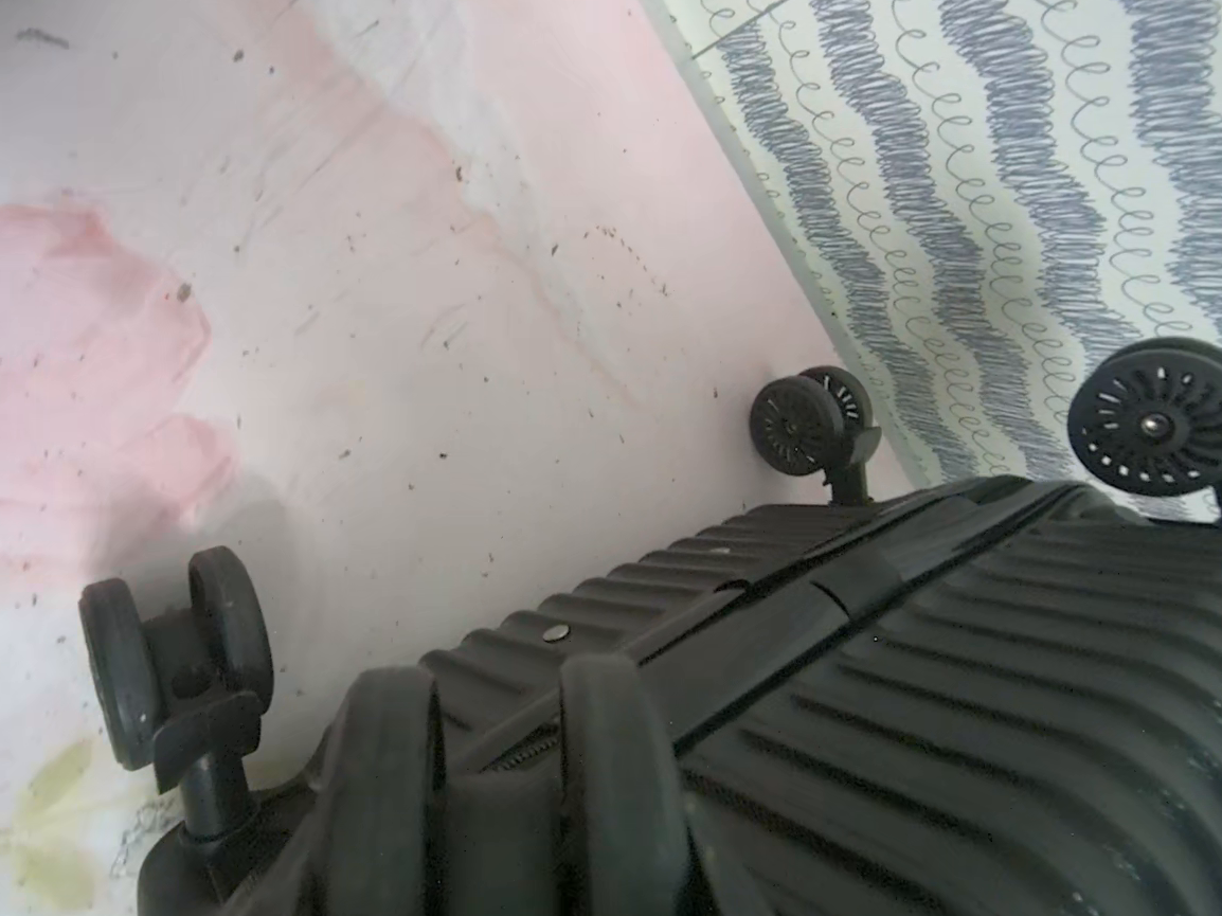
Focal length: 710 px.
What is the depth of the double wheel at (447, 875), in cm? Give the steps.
Actual span ≈ 3.5 cm
Edges: (313, 874), (689, 878)
Apparent span = √((689 − 313)² + (878 − 874)²) = 376 px
Distance from the camera = focal length × actual span ÷ apparent span = 710 × 3.5 ÷ 376 = 6.6 cm
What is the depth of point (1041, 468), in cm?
47.9
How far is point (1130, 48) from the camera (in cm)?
30.4
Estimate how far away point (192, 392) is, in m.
0.246
